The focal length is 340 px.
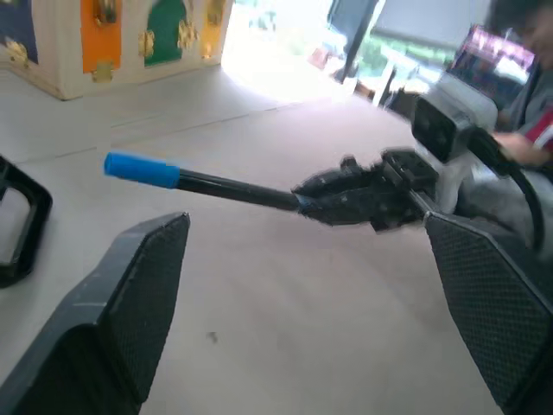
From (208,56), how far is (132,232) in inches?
19.13

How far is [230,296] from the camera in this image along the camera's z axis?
212 millimetres

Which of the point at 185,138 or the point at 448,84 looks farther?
the point at 185,138

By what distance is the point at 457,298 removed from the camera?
0.272 ft

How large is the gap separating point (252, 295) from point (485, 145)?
186 millimetres

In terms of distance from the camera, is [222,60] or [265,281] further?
[222,60]

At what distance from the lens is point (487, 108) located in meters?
0.224

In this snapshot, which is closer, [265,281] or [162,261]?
[162,261]

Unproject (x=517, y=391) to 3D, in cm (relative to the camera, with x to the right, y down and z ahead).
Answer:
(4.5, 3.4, 6.3)

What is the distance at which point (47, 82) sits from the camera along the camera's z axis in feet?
1.068

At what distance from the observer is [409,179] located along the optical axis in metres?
0.240

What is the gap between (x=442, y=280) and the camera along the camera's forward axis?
91mm

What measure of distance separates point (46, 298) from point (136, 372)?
14.0 cm

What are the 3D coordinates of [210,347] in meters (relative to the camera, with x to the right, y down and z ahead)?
(-0.035, 0.074, 0.183)

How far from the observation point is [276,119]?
0.444 m

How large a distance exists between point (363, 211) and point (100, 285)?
20.7 cm

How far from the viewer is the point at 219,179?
0.659ft

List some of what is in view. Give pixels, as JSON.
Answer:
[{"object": "pen", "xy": [141, 169]}]
